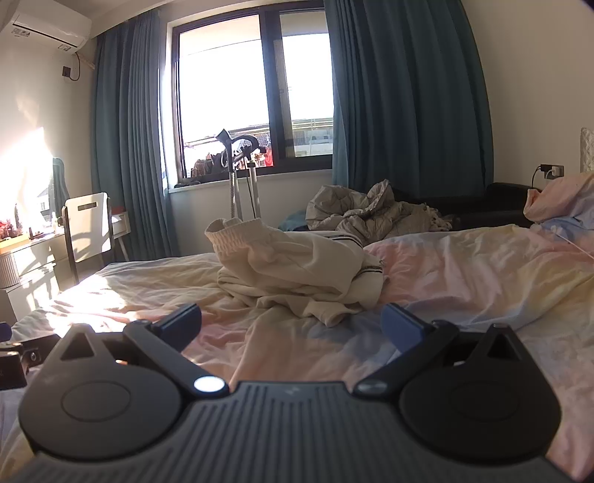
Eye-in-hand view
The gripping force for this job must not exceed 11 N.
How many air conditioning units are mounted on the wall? There is one air conditioning unit on the wall.
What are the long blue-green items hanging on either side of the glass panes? They are curtains.
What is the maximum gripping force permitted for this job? 11 N.
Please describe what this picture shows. The picture shows a sunlit bedroom in which a knitted garment lies on a bed with pastel bedding, with a window, a chair and a desk beyond and a dark gripper in the foreground.
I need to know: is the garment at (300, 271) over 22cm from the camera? yes
